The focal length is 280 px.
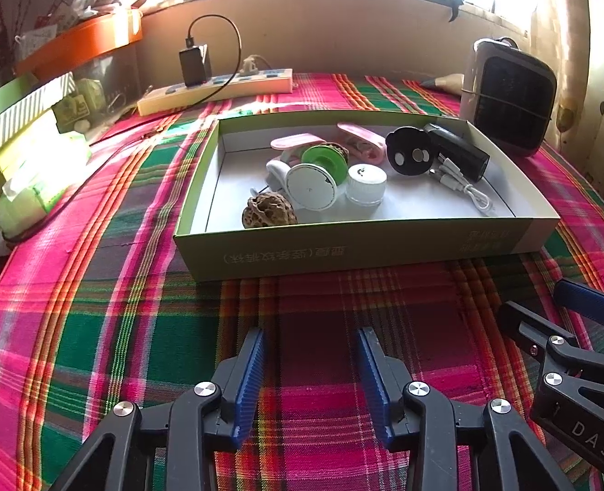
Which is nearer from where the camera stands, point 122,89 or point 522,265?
point 522,265

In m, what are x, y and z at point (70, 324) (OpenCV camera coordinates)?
(-0.149, 0.047, 0.130)

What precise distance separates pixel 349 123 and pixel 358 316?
0.17 metres

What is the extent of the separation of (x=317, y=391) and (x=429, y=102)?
447 mm

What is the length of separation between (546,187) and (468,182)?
0.14m

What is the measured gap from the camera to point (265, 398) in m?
0.11

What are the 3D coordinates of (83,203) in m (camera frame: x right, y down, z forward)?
(-0.216, -0.045, 0.215)

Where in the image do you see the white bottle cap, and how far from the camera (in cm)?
(367, 184), 17.5 cm

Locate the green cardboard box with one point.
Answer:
[356, 250]

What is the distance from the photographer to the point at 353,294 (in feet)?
0.47

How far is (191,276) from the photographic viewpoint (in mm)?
152

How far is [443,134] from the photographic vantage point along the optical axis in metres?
0.21

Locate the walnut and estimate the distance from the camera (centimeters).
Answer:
[269, 211], 14.8 centimeters

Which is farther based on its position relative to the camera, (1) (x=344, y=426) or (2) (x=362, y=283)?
(2) (x=362, y=283)

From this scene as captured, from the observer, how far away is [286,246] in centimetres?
13.1

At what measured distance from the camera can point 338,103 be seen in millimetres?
339

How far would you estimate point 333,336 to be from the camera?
12.7 centimetres

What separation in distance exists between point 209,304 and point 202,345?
0.076 ft

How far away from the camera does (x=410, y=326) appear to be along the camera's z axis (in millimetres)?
129

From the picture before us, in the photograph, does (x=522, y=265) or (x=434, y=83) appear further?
(x=434, y=83)
